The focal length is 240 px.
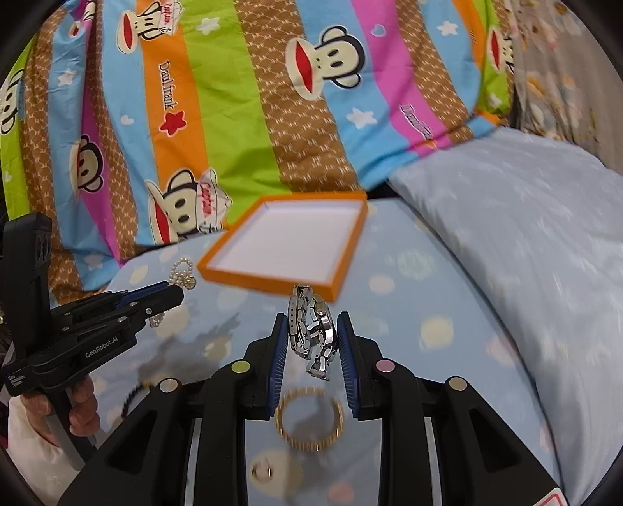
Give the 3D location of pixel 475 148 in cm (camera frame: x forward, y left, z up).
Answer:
(42.9, -38.4, 26.8)

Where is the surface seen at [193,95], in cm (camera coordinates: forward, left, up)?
(42.3, 28.6, 39.8)

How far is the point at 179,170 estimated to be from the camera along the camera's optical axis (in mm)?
460

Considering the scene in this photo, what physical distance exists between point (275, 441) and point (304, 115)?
55.7 centimetres

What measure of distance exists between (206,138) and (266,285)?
1.294 ft

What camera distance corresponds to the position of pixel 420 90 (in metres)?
0.456

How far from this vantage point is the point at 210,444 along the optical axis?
0.144ft

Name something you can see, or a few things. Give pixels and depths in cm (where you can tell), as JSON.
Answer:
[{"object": "silver metal-link wristwatch", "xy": [314, 331], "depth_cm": 11.5}, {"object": "small gold ring", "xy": [262, 471]}, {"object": "gold beaded bracelet", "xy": [310, 419]}]

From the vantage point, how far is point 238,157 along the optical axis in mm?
460

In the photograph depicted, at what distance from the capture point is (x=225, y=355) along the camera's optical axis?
238mm

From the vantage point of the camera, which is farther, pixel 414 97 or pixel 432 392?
pixel 414 97

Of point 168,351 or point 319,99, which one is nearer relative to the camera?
point 168,351

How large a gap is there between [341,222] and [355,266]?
0.108m

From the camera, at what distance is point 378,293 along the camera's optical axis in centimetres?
26.2

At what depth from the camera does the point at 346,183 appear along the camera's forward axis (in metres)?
0.427

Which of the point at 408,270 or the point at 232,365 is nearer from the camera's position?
the point at 232,365

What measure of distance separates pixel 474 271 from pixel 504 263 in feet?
0.129

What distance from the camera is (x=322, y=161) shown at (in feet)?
1.460
